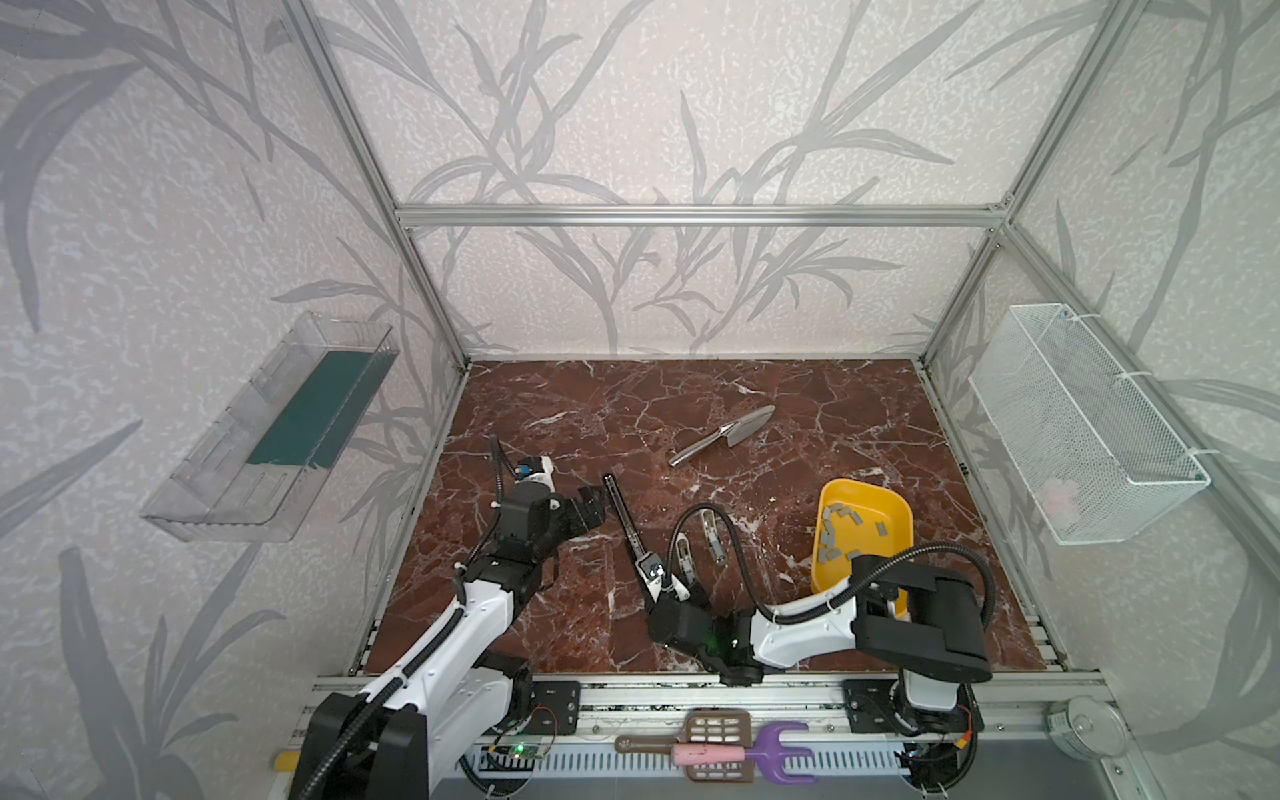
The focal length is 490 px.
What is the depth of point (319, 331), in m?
0.783
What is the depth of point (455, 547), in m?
0.927
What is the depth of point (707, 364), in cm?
123.0
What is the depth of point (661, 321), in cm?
120.2
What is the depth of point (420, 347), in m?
1.106
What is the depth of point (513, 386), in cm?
118.5
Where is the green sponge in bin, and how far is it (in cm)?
(325, 419), 64.6 cm
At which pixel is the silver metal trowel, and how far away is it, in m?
(736, 431), 1.081 m
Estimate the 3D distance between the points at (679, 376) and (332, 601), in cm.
80.2
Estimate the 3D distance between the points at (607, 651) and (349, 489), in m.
0.534
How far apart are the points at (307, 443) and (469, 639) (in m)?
0.331
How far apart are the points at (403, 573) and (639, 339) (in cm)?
71.3
